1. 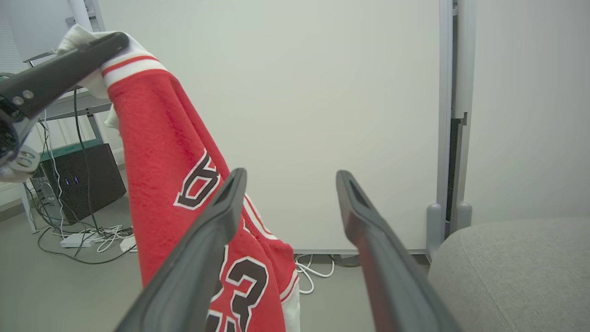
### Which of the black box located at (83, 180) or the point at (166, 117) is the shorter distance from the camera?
the point at (166, 117)

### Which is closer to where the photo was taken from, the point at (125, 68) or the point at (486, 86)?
the point at (125, 68)

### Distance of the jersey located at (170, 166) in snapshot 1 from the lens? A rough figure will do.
15 centimetres

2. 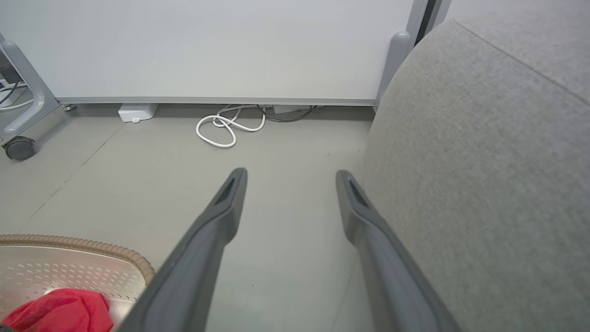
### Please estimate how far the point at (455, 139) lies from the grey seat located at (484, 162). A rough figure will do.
3 centimetres

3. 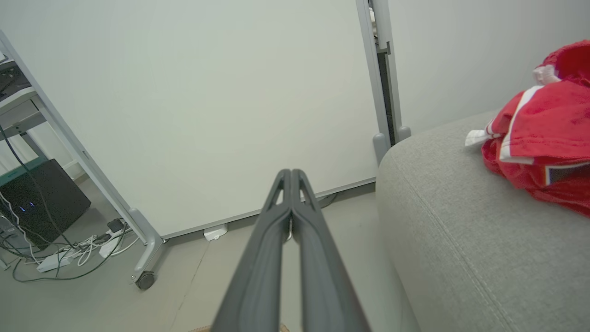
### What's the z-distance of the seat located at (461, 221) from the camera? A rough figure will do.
25 centimetres

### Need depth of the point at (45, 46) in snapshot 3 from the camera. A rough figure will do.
60 centimetres

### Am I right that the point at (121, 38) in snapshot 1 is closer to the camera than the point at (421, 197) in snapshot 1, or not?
yes

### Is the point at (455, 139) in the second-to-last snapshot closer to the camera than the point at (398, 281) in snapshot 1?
no

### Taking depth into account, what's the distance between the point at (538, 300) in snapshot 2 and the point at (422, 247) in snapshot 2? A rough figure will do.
8 centimetres

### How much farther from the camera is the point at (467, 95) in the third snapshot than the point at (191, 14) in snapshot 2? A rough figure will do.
20 centimetres

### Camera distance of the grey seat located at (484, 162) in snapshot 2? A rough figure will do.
12 centimetres

